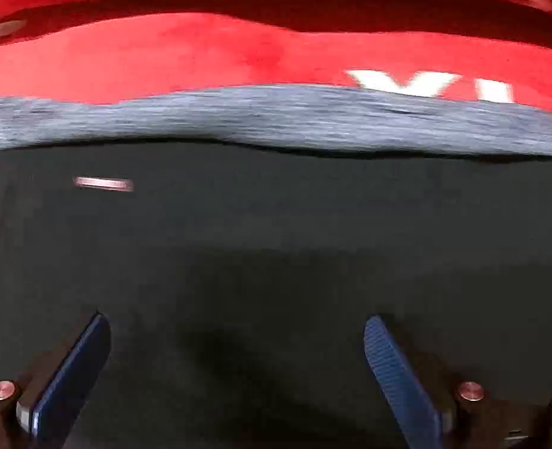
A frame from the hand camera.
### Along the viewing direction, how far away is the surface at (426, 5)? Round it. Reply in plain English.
It's about 0.20 m away.

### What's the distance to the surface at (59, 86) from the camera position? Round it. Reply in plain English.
0.21 m or so.

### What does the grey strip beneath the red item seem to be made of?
Soft woven or knitted fabric

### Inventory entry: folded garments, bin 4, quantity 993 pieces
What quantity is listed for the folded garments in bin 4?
The listed quantity is 993 pieces.

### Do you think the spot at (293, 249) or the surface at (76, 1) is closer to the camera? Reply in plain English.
That would be the spot at (293, 249).

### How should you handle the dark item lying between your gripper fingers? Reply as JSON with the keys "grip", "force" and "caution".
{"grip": "pinch a fold or an edge of the fabric between both fingers", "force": "gentle but firm enough that it does not slip", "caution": "lift slowly so that neighbouring items are not dragged along"}

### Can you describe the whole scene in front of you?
I'm looking closely at what seem to be layers of fabric, with a red one bearing partly visible white lettering at the top, a grey one under it and a large black area below. A small pinkish tag or mark shows on the black part at the left. My two gripper fingers, with blue pads, reach in from the lower left and lower right.

